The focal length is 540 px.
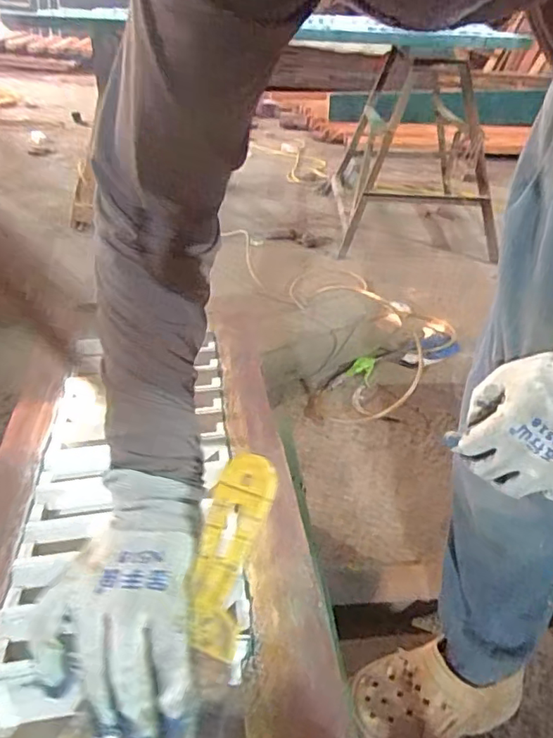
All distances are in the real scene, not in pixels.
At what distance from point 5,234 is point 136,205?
1871mm

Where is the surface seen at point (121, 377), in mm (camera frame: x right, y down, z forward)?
(-108, 6, 375)

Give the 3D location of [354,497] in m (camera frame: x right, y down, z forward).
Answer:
(0.150, 0.246, 1.035)

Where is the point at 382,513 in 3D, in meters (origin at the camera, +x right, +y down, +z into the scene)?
(0.195, 0.266, 0.996)

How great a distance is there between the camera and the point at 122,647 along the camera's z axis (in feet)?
0.99

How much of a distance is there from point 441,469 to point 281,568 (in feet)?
2.63

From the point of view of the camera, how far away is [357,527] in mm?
967

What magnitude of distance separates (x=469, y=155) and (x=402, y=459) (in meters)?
1.44

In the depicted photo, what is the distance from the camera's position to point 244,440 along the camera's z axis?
1.789 ft

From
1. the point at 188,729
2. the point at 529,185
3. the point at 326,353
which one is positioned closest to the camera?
the point at 188,729

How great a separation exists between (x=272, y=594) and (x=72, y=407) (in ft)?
1.03

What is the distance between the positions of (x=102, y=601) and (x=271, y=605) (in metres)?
0.13

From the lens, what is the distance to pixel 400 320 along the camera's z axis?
1490mm

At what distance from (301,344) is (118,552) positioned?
3.281 ft

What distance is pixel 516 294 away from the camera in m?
0.48

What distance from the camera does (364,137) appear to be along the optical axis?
2199mm

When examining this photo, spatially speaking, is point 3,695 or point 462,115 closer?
point 3,695

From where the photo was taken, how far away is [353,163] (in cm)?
220.5

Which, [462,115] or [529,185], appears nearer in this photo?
[529,185]

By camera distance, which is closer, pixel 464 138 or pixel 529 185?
pixel 529 185

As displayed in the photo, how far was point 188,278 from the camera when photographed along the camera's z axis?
1.200 ft

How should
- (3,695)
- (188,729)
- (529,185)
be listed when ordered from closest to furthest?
(188,729) → (3,695) → (529,185)

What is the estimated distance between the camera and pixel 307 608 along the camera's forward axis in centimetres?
39.4
